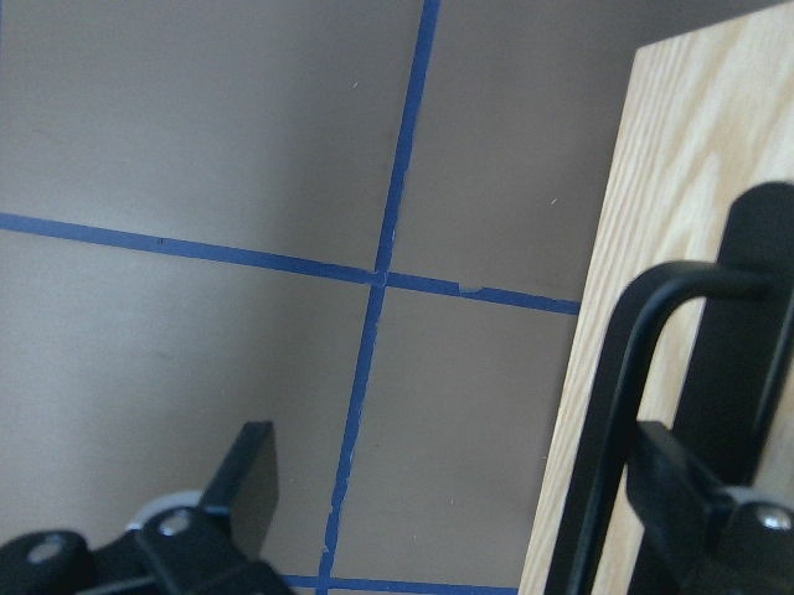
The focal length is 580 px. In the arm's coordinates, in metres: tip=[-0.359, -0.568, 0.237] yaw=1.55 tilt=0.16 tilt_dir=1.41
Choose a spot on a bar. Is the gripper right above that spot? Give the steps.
Bar: at (620, 408)
Going straight down, the gripper lands at: (378, 276)
Gap right in the image: about 0.035 m
Gap up in the image: about 0.018 m, after correcting for the viewing angle (in raw pixels, the point is below the landing spot)
Image right, in the arm's axes = (cos(yaw), sin(yaw)) = (cos(1.55), sin(1.55)) = (0.021, 1.000)
Image up, in the arm's axes = (-sin(yaw), cos(yaw)) = (-1.000, 0.021)
Move = gap right * image right + gap up * image up = 0.035 * (0.021, 1.000) + 0.018 * (-1.000, 0.021) = (-0.017, 0.035) m
New position = tip + move = (-0.359, -0.568) + (-0.017, 0.035) = (-0.376, -0.533) m
Distance to move = sqrt((-0.017)^2 + 0.035^2) = 0.039 m
Lined up (within 0.02 m)? 0.039 >= 0.02, so no
